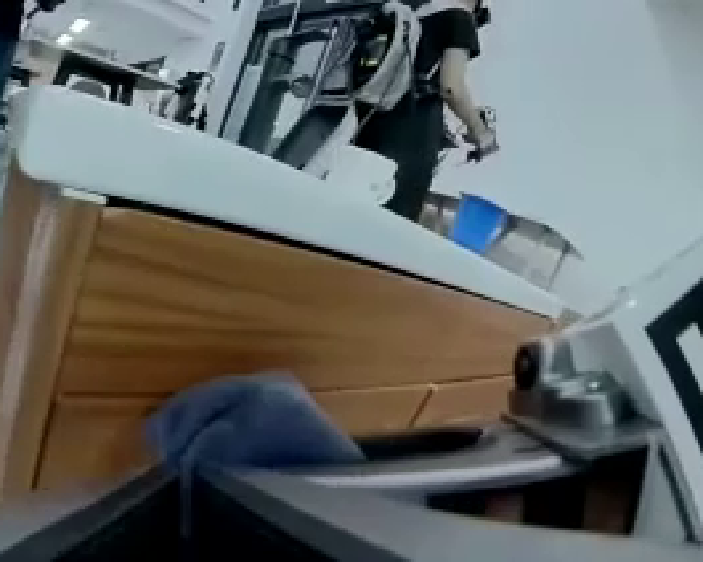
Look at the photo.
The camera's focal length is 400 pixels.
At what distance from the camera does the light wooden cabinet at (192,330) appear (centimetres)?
13.6 cm
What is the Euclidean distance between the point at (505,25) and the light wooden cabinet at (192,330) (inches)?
129.8 in
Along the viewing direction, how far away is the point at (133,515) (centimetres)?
7.3 cm
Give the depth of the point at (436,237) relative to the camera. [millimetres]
233 mm
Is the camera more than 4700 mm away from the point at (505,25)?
no
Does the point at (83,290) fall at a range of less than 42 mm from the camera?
no
